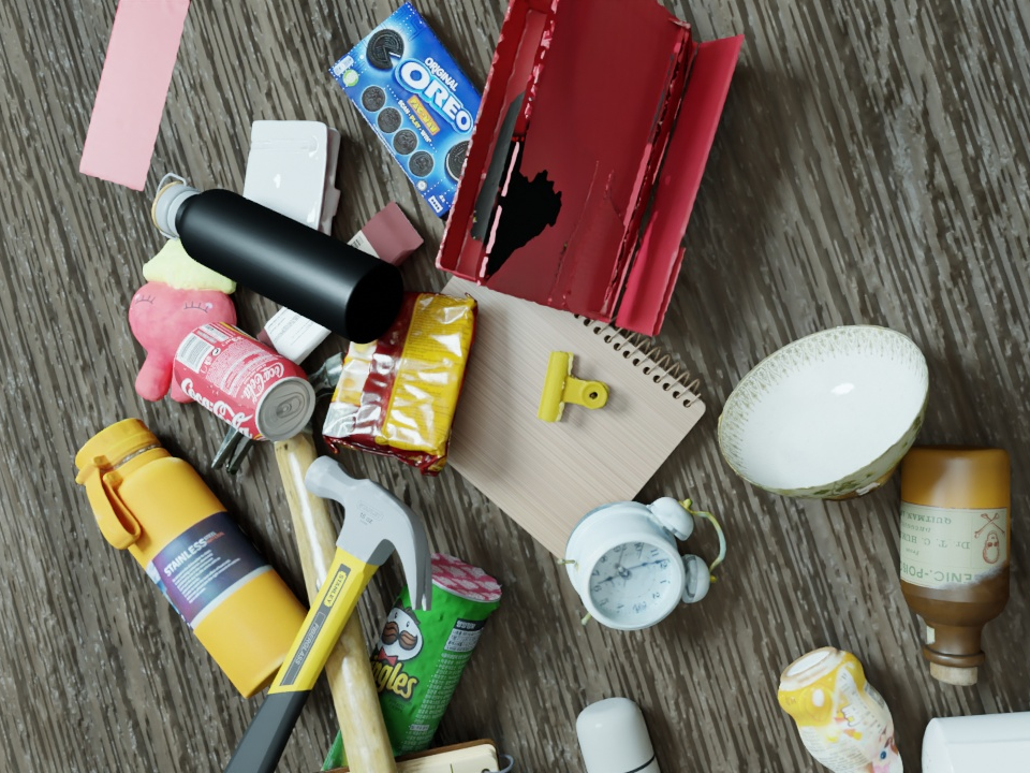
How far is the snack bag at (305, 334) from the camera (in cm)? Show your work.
Edges: (276, 350), (408, 219)
Actual span parallel to the image plane ≈ 14.6 cm
Span in the image = sqrt((408 - 276)^2 + (350 - 219)^2) = 186 px
Focal length ≈ 980 px
Depth = focal length * actual span / span in the image = 980 * 14.6 / 186 = 76.9 cm
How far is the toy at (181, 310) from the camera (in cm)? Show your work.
Edges: (178, 240), (178, 402)
Actual span parallel to the image plane ≈ 13.0 cm
Span in the image = 402 - 240 = 162 px
Depth = focal length * actual span / span in the image = 980 * 13.0 / 162 = 78.6 cm
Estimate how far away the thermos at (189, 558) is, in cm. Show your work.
Edges: (90, 438), (284, 660)
Actual span parallel to the image plane ≈ 23.0 cm
Span in the image = sqrt((284 - 90)^2 + (660 - 438)^2) = 295 px
Depth = focal length * actual span / span in the image = 980 * 23.0 / 295 = 76.4 cm
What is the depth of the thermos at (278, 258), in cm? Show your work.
Edges: (154, 201), (398, 313)
Actual span parallel to the image plane ≈ 20.0 cm
Span in the image = sqrt((398 - 154)^2 + (313 - 201)^2) = 268 px
Depth = focal length * actual span / span in the image = 980 * 20.0 / 268 = 73.1 cm
